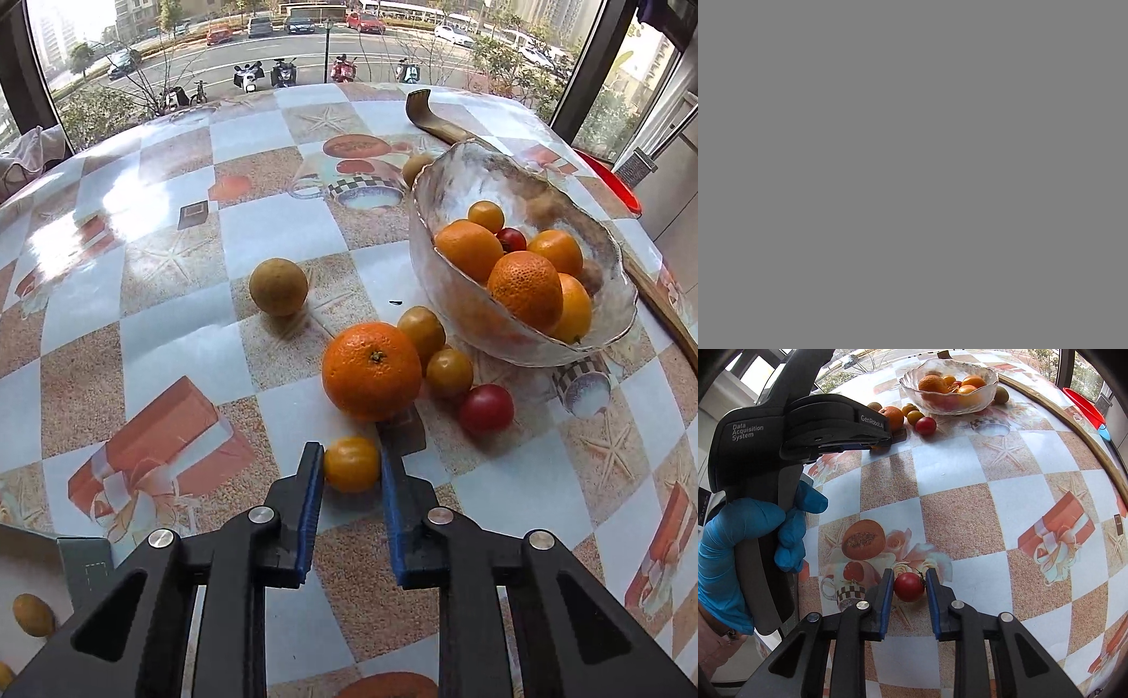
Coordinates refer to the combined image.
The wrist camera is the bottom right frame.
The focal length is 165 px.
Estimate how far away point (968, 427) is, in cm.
15.6
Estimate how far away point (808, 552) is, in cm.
18.6
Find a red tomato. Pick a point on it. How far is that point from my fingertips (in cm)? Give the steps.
Where the fingertips would meet: at (910, 577), depth ~ 12.9 cm
Red tomato: at (909, 586), depth ~ 11.1 cm
Ahead = object depth - fingertip depth = 11.1 - 12.9 = -1.8 cm
Right of the fingertips ~ -0.1 cm
Down from the fingertips ~ 0.1 cm
Distance = sqrt(ahead**2 + right**2 + down**2) = sqrt((-1.8)**2 + (-0.1)**2 + 0.1**2) = 1.8 cm
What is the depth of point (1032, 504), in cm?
11.7
